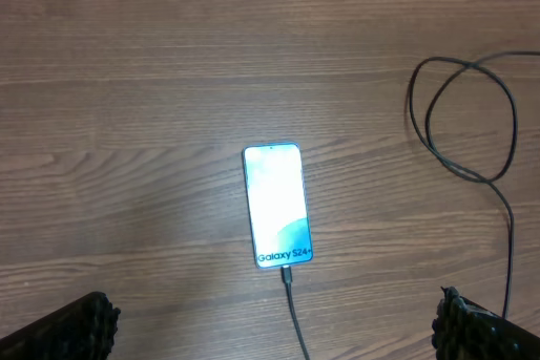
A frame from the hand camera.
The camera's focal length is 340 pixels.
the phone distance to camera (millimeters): 447
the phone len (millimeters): 157
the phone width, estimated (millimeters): 73
